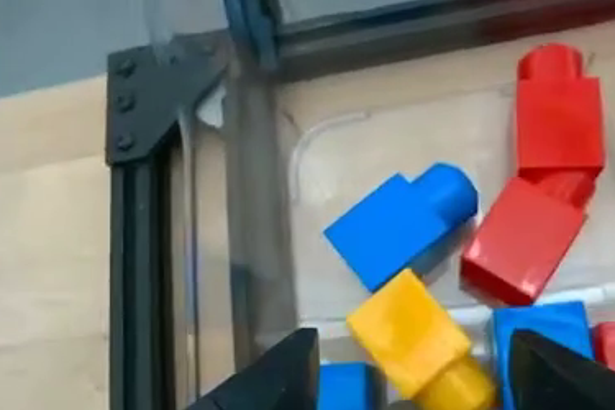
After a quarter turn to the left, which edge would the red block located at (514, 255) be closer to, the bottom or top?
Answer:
top
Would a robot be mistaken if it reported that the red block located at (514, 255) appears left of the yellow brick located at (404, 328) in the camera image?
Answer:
yes
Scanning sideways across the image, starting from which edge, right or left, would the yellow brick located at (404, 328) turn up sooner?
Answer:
right
